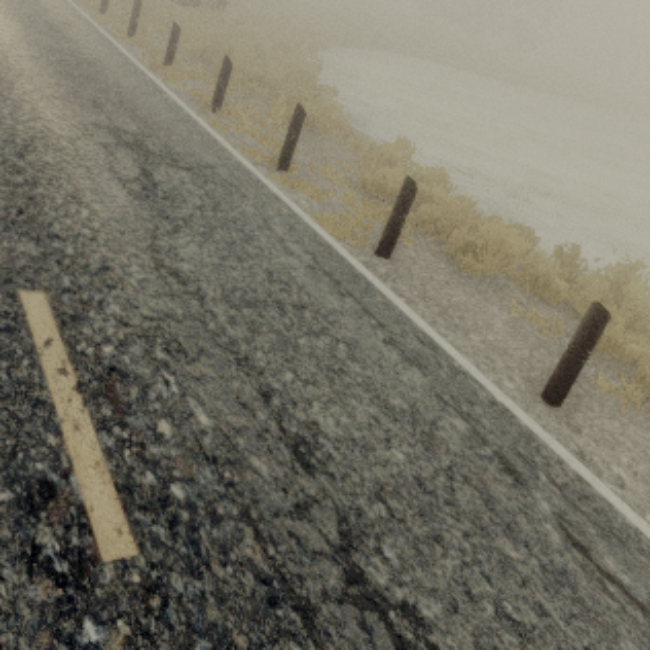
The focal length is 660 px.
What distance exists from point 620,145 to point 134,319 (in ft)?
93.2

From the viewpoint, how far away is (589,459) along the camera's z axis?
19.4ft

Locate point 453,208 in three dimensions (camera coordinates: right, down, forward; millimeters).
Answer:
(1817, -1729, 9605)

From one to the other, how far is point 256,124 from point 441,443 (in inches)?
323

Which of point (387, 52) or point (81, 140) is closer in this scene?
point (81, 140)

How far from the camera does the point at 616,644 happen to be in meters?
4.08

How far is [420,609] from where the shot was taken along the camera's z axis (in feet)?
12.2

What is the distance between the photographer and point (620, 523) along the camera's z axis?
16.7ft

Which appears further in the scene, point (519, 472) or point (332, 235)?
point (332, 235)

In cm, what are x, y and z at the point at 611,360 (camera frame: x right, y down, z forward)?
(308, 30, 783)

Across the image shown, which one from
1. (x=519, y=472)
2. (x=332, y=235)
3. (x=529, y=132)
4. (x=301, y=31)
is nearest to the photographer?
(x=519, y=472)

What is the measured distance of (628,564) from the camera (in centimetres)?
473

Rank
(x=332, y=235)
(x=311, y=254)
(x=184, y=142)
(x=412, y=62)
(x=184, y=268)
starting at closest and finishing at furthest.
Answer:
(x=184, y=268) < (x=311, y=254) < (x=332, y=235) < (x=184, y=142) < (x=412, y=62)

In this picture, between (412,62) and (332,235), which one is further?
(412,62)

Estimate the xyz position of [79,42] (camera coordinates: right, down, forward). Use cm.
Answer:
(-489, -561, 1186)

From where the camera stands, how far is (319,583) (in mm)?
3583

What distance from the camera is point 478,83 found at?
32801 millimetres

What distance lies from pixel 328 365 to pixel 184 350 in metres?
1.17

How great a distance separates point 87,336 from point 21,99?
5139 mm

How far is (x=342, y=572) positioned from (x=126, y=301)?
2.47 metres

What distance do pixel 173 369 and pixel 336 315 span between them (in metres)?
1.94

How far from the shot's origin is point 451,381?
586cm

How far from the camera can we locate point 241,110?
11892 mm
